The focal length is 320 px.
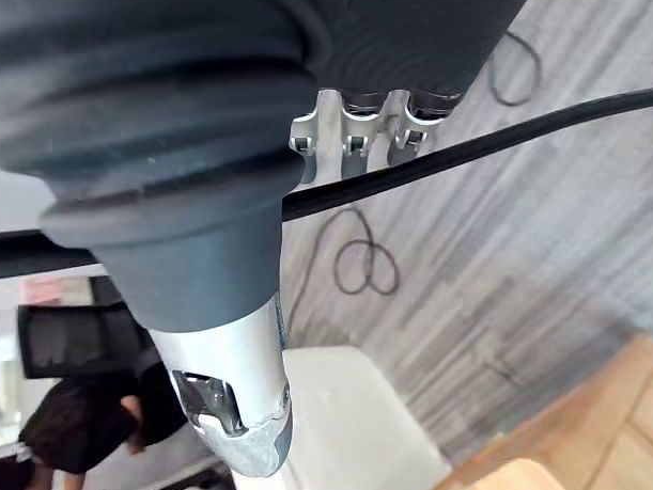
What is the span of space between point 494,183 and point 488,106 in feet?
0.512

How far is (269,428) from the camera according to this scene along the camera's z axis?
0.257 feet

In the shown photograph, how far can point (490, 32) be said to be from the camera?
7.6 cm

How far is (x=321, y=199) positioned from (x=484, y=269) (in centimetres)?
69.4

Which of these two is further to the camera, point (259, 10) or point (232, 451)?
point (232, 451)

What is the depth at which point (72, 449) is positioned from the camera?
1087 mm

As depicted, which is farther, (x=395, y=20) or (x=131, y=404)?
(x=131, y=404)

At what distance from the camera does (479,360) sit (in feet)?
2.425

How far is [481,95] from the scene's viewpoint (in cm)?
68.0

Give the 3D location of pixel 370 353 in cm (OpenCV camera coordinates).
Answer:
(13.9, 34.5, 101.8)

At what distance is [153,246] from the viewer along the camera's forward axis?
0.161 feet

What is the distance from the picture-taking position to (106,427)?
3.933 feet

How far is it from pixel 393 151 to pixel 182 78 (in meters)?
0.139

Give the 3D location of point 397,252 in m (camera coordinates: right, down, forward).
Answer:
(0.193, 0.020, 0.885)

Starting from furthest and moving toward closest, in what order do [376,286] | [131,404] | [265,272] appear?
[131,404] > [376,286] > [265,272]

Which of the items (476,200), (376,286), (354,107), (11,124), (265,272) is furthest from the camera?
(376,286)

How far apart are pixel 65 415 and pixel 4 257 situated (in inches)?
60.01

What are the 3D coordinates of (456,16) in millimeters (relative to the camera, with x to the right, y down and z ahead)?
(27, -47, 68)

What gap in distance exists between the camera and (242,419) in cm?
7.1

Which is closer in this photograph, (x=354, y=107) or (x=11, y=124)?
(x=11, y=124)

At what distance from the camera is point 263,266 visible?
0.061 meters
